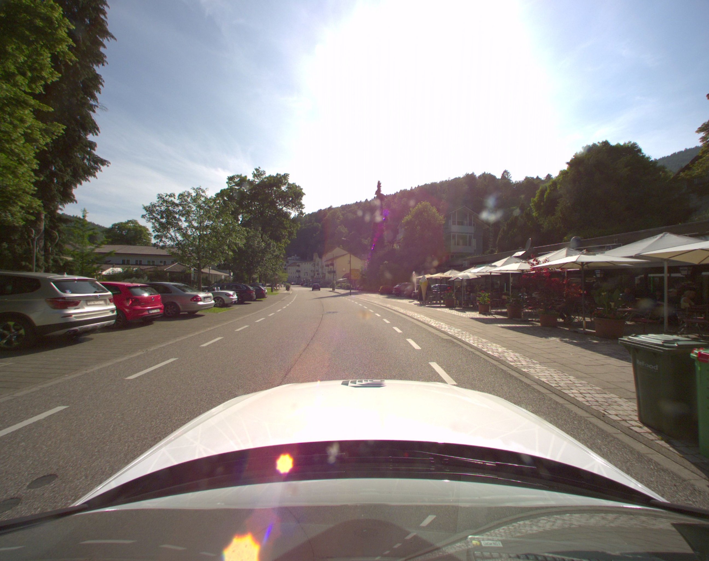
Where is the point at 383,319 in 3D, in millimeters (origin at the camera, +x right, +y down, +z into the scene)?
(946, 1619, 10637)

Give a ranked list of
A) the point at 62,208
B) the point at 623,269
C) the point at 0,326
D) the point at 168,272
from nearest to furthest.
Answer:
the point at 0,326
the point at 623,269
the point at 62,208
the point at 168,272

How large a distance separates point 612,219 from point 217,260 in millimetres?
38750

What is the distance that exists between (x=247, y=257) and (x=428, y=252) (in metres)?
26.2

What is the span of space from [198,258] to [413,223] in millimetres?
32982

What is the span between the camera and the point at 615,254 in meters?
8.39

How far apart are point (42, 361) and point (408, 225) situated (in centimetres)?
4106

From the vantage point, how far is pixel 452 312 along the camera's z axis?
1286cm

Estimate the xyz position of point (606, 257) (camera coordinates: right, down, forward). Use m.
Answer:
(6.84, -0.58, 7.33)

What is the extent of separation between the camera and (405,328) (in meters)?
8.56

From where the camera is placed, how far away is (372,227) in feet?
178

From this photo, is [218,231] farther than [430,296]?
No

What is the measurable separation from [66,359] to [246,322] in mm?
5292

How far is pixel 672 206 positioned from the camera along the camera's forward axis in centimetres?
2599

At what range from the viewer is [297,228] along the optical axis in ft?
150

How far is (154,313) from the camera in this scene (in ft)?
30.0

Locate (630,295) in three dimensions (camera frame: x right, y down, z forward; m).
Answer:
(11.42, 0.68, 11.20)

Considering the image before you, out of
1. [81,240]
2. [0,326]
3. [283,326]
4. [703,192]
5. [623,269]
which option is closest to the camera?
[0,326]

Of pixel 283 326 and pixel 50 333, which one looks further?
pixel 283 326

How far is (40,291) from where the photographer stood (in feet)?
19.4

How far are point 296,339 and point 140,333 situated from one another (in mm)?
4962

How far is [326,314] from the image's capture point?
13.0m

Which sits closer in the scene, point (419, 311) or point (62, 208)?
point (419, 311)
